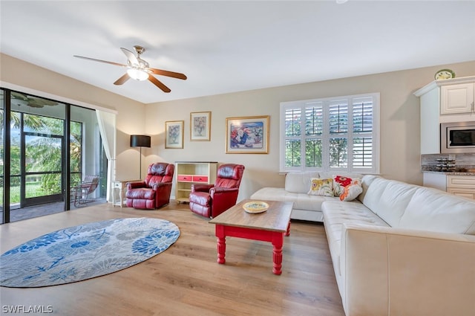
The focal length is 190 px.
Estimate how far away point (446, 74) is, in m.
2.863
